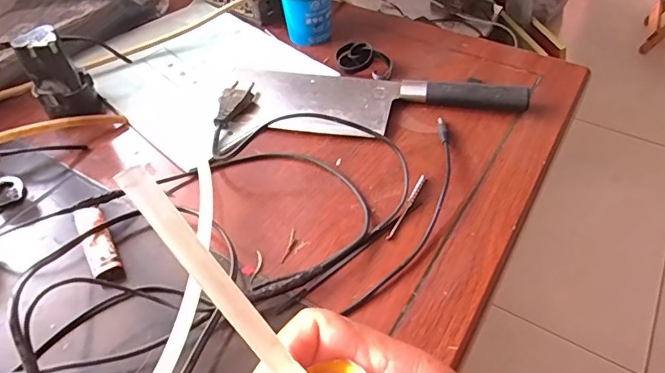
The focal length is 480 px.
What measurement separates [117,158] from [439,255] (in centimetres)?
29.6

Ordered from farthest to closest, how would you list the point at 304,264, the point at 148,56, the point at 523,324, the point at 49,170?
the point at 523,324, the point at 148,56, the point at 49,170, the point at 304,264

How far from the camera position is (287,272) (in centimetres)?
34.6

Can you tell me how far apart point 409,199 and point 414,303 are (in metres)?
0.09

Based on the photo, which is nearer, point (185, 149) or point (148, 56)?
point (185, 149)

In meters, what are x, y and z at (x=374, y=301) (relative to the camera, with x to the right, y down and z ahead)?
(0.029, 0.078, 0.328)

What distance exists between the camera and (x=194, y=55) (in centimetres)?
53.7

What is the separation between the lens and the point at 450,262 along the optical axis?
34.3 cm

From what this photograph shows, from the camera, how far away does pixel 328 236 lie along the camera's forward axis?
1.202 feet

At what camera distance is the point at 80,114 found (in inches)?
18.20

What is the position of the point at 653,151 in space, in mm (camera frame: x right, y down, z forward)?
(933, -101, 1355)

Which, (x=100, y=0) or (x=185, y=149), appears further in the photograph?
(x=100, y=0)

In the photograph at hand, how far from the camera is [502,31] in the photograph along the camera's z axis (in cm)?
109.5

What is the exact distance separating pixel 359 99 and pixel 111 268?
10.27 inches

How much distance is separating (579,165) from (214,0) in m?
1.29

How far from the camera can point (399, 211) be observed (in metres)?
0.38

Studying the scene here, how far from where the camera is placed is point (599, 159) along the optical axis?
57.01 inches

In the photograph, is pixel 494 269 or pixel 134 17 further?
pixel 134 17

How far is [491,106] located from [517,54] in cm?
10.7

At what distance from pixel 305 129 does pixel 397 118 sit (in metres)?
0.09

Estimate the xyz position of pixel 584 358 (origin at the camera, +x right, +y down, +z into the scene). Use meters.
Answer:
(0.535, 0.364, 1.015)

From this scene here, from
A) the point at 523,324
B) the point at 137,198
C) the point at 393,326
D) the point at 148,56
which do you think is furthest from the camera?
the point at 523,324

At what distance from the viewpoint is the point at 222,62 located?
52.1 cm
